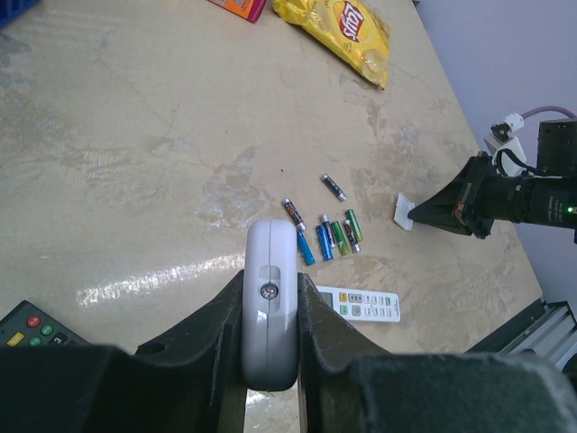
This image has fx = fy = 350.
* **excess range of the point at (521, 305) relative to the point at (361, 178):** 11.5 cm
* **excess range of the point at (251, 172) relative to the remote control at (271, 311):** 30.8 cm
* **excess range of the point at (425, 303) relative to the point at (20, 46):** 16.8 cm
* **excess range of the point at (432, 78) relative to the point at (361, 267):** 26.5 cm
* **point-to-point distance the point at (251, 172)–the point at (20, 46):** 24.6 cm
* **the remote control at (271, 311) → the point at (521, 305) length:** 67.1 cm
